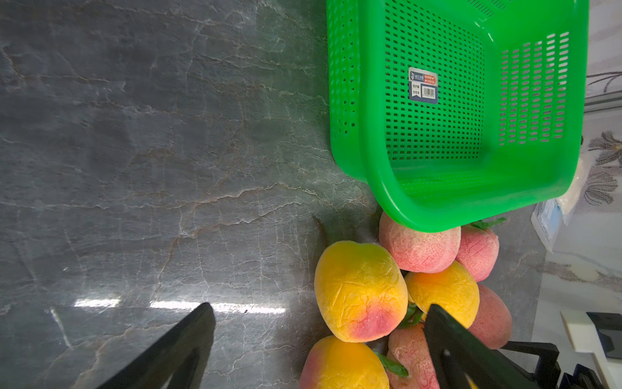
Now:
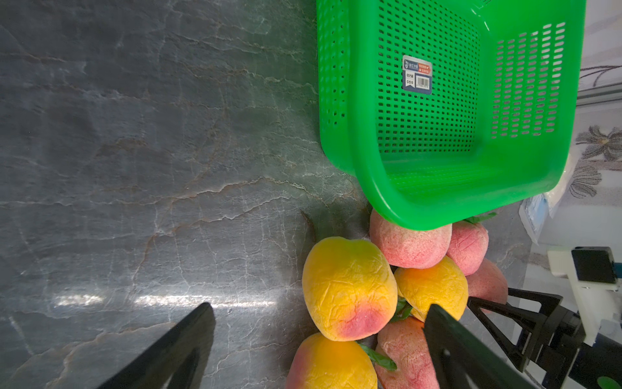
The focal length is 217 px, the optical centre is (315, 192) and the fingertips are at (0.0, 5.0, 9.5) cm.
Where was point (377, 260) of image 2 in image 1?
[387, 263]
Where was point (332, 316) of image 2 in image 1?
[344, 317]
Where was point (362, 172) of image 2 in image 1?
[373, 176]
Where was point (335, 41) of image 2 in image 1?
[345, 57]
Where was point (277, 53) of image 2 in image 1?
[291, 69]
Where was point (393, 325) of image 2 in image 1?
[404, 330]
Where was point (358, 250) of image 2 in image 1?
[368, 253]
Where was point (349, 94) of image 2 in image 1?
[359, 105]
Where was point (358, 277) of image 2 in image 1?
[369, 279]
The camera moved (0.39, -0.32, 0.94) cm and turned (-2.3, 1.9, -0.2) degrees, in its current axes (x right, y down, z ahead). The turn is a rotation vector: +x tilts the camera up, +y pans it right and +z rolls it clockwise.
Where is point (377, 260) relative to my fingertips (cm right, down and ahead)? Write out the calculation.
Match in image 1: (387, 263)
Lens distortion: small
Without the rotation = (387, 263) rotated by (2.3, -1.9, 0.2) degrees = (378, 253)
Shift in y = 253 - 260 = -7 px, too small to triangulate
Depth by eye: about 17.1 cm
Right of the camera: about 4.9 cm
Down from the camera: about 5.0 cm
Offset = (right, down, depth) - fingertips = (4.9, 5.0, 17.1) - (0.0, 5.0, 9.5) = (4.9, 0.0, 7.6) cm
Between the fingers? no
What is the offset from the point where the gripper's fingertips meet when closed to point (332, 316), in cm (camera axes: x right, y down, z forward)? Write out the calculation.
Match in image 1: (344, 317)
Lens distortion: small
Without the rotation = (344, 317) rotated by (2.3, -1.9, 0.2) degrees = (336, 305)
Shift in y = 305 - 316 = -11 px
Pixels from centre = 305 - 192 = 113 px
Depth = (focal length * move down - pixels from centre * move ahead) / shift = (217 * (-0.32) - 113 * 0.94) / (-11) = (-69.44 - 106.22) / (-11) = -175.66 / (-11) = 16.0 cm
Right of the camera: about 1.2 cm
Down from the camera: about 8.6 cm
Offset = (right, down, depth) - fingertips = (1.2, 8.6, 16.0) - (0.0, 5.0, 9.5) = (1.2, 3.6, 6.5) cm
Between the fingers? no
